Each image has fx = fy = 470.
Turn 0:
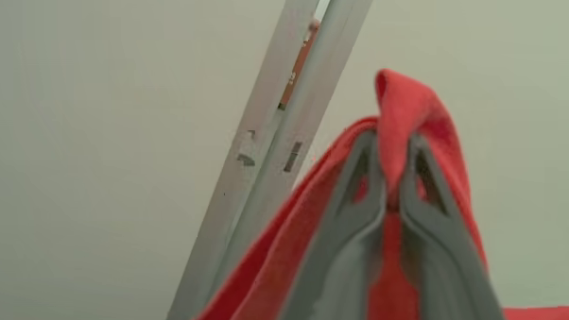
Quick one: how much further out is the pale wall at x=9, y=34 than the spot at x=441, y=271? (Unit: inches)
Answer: 12.2 inches
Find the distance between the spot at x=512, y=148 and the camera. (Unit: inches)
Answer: 22.5 inches
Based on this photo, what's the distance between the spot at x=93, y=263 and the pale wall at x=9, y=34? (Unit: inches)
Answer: 8.4 inches
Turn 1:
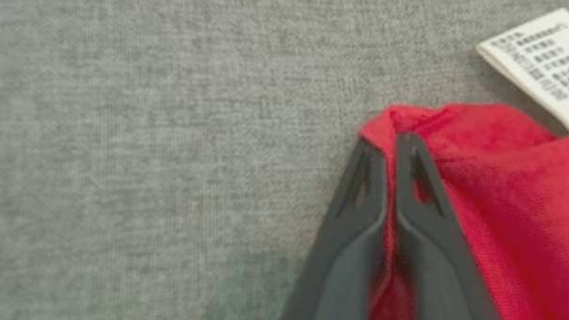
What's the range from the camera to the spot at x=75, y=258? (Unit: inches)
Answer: 3.3 inches
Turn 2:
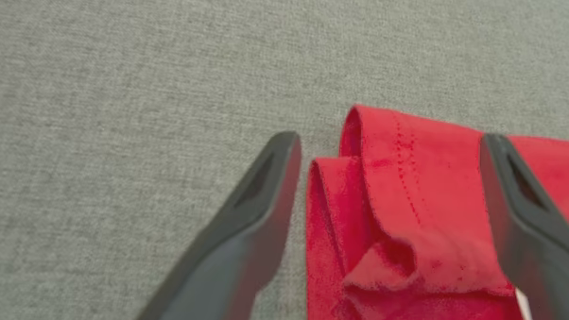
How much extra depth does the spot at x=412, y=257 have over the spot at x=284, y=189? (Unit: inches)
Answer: 1.4 inches
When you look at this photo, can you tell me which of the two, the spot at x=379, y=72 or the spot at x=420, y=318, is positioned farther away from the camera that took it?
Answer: the spot at x=379, y=72
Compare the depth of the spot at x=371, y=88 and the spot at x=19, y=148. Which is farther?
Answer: the spot at x=371, y=88
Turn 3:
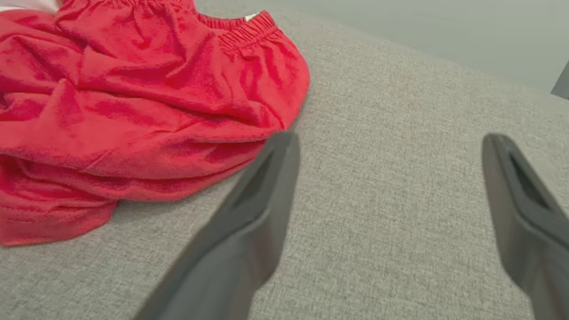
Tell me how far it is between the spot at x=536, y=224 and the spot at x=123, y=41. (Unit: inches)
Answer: 9.2 inches
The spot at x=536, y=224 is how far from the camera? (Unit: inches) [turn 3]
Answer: 2.8 inches
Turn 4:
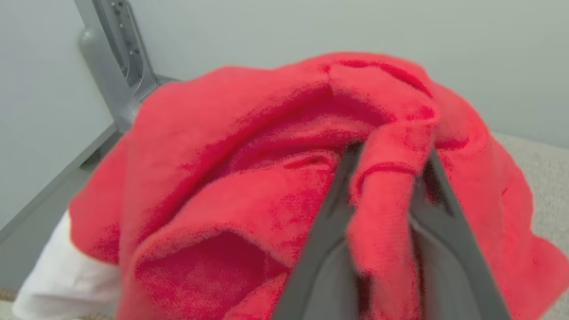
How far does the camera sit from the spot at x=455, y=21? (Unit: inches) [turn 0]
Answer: 18.7 inches
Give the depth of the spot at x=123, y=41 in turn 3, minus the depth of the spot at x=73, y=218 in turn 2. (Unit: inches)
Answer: 4.5 inches
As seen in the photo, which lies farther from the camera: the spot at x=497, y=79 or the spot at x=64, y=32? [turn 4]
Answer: the spot at x=64, y=32
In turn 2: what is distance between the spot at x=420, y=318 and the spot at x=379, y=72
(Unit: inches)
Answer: 3.9 inches
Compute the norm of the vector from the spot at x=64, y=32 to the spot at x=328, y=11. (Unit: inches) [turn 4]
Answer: 14.4 inches
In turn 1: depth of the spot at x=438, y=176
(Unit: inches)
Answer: 3.2 inches
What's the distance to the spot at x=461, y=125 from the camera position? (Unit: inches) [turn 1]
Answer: 3.6 inches
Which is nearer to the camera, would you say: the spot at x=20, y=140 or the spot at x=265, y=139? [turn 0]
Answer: the spot at x=20, y=140
